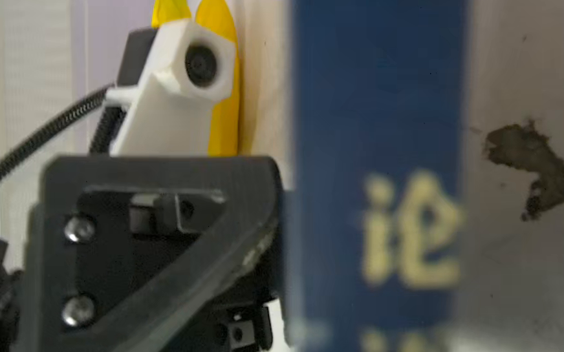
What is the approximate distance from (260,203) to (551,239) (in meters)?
0.082

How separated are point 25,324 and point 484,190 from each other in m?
0.138

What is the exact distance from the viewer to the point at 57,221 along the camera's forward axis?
0.459 feet

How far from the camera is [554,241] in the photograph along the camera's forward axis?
11.6cm

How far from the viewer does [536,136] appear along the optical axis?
0.117 metres

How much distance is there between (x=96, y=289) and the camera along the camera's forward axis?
138 millimetres

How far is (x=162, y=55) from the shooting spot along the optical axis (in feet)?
0.655

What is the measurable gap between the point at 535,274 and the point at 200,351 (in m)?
0.118

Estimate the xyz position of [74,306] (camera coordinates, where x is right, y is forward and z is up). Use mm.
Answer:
(-55, 135, -32)

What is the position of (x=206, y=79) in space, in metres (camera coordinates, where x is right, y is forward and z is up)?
(-0.035, 0.212, 0.044)

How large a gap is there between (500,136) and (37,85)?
0.443 m

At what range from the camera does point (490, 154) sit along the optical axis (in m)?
0.133

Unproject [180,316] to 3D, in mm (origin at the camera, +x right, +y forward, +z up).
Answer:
(-25, 125, -33)

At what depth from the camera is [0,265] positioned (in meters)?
0.217

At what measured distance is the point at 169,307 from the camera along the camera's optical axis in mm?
123

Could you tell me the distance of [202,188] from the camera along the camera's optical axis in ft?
0.408

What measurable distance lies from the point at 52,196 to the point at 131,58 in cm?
9.0

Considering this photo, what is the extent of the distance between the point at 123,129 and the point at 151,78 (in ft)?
0.077
